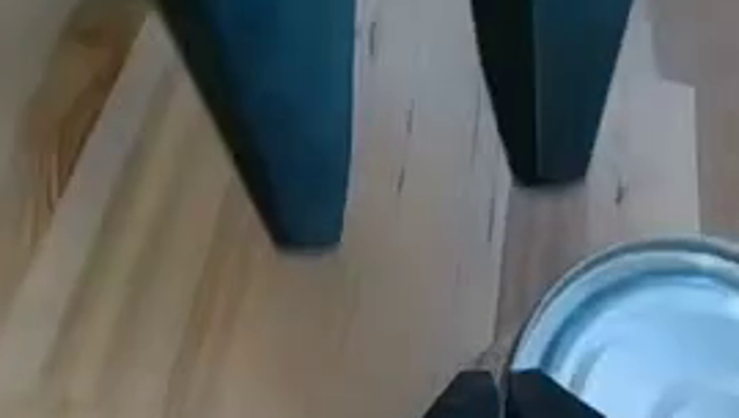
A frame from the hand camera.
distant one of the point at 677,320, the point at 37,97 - The point at 37,97.
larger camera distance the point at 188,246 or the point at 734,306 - The point at 188,246.
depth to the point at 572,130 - 11 centimeters.
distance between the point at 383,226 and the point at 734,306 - 7 centimeters.
